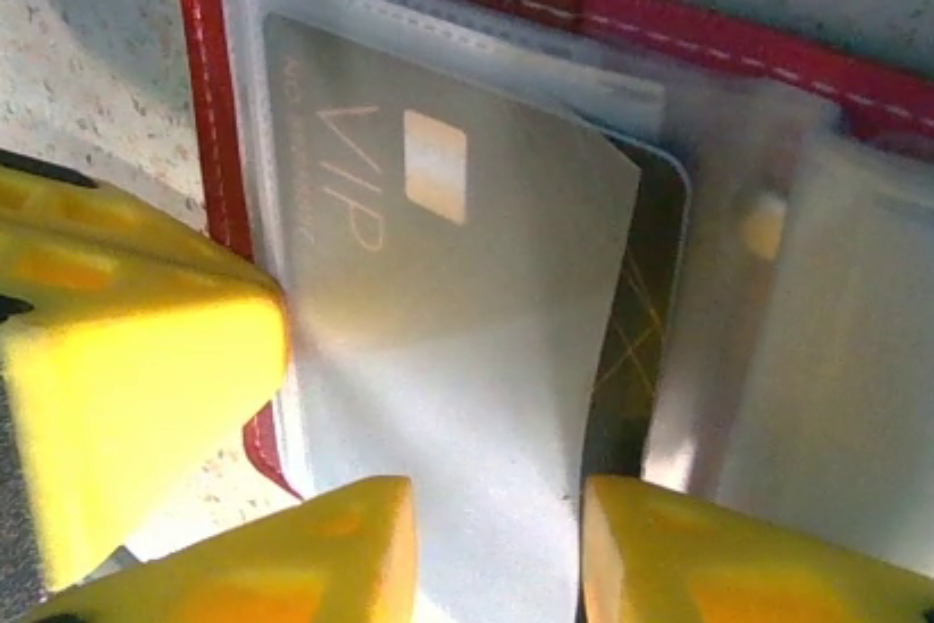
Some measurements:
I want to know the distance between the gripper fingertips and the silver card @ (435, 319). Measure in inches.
0.9
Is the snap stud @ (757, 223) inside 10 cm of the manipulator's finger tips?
yes
